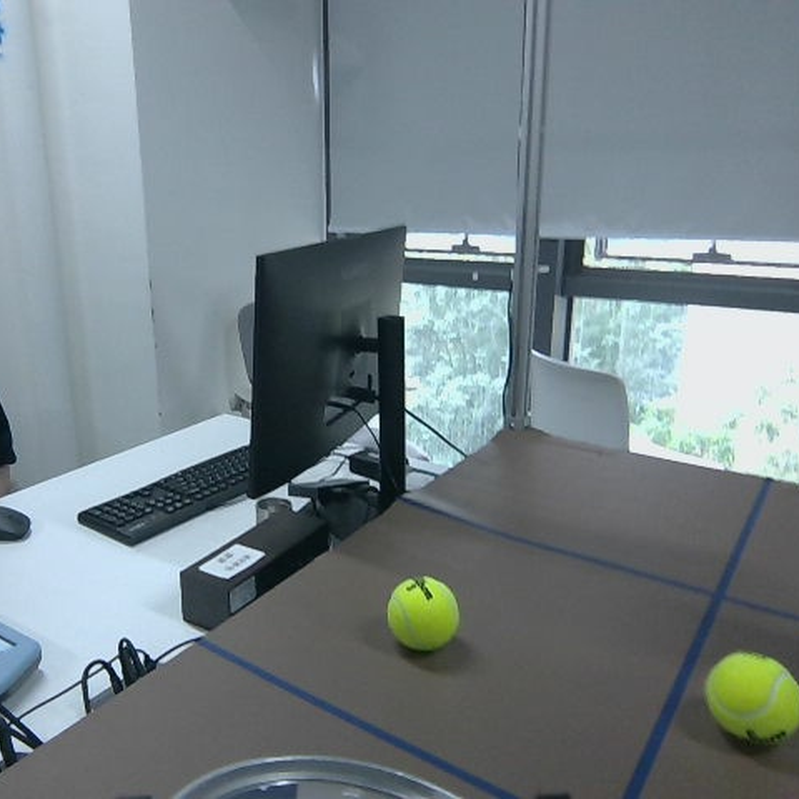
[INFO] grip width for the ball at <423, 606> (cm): 7
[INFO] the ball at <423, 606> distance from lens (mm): 728
